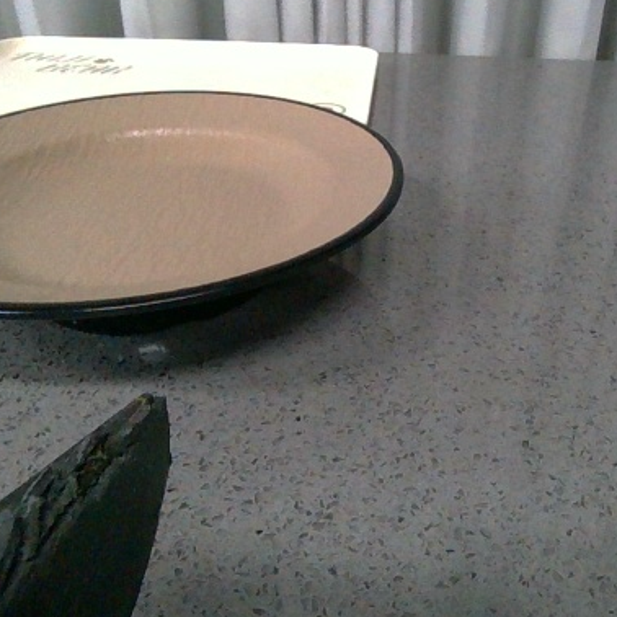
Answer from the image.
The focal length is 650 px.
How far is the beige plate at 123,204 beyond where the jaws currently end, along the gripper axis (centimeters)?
~20 centimeters
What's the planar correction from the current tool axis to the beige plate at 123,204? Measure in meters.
left 0.12 meters, down 0.06 meters
